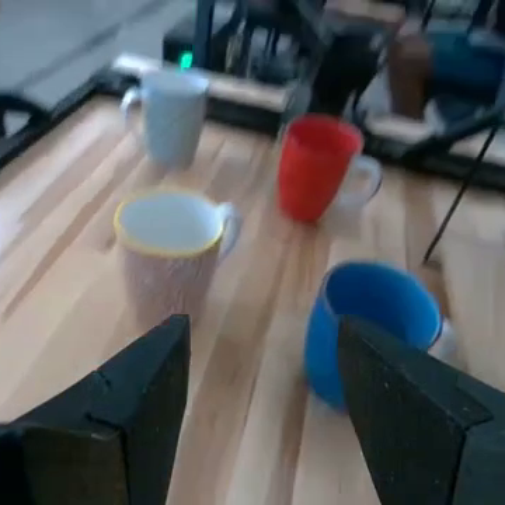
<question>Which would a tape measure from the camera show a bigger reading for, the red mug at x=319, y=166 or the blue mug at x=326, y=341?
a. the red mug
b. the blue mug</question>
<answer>a.</answer>
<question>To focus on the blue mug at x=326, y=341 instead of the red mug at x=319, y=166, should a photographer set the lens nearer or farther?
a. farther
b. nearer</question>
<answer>b.</answer>
